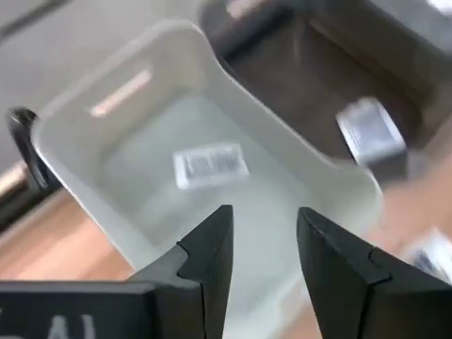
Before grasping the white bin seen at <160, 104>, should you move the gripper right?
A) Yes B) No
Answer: B
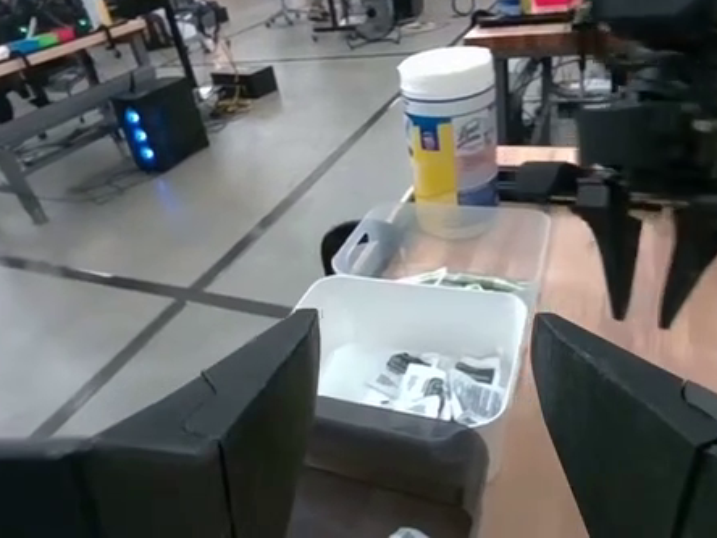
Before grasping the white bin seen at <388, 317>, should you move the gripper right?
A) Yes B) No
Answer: B
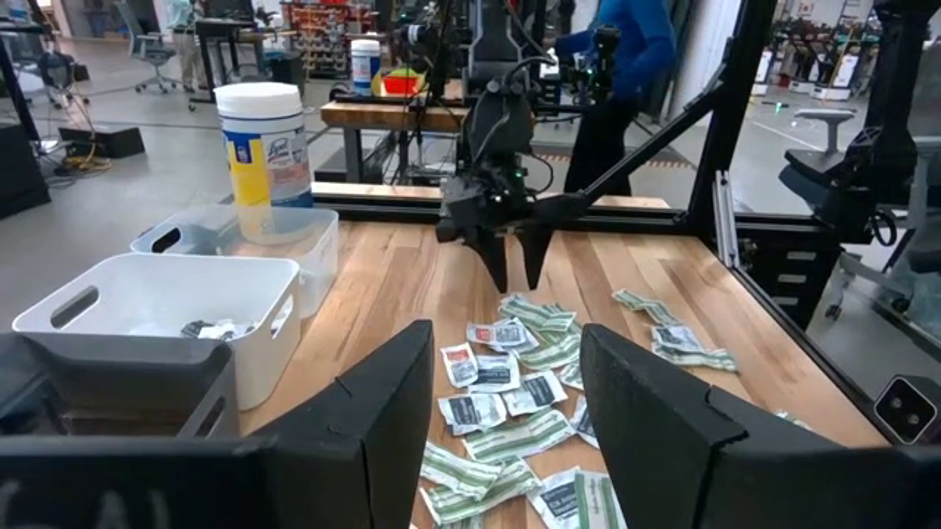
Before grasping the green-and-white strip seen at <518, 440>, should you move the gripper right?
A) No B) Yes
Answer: B
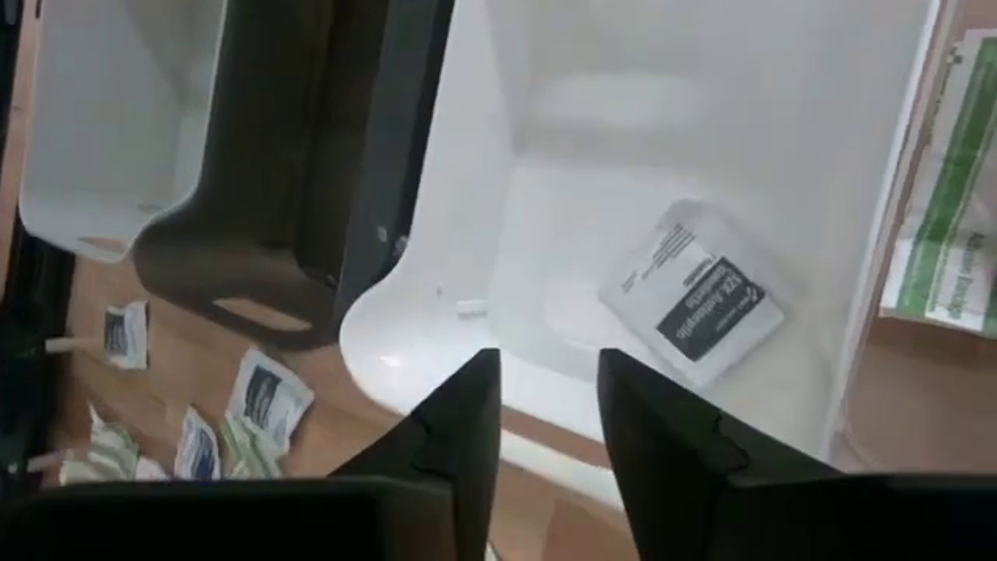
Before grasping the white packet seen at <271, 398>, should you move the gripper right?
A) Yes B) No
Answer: B
